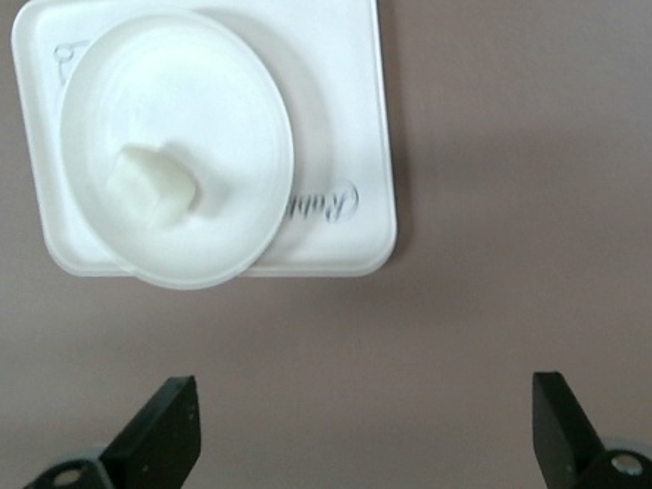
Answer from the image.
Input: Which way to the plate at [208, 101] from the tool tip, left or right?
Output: left
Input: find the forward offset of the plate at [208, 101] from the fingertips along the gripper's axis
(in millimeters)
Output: 270
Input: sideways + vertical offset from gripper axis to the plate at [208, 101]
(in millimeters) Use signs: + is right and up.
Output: -131, 86
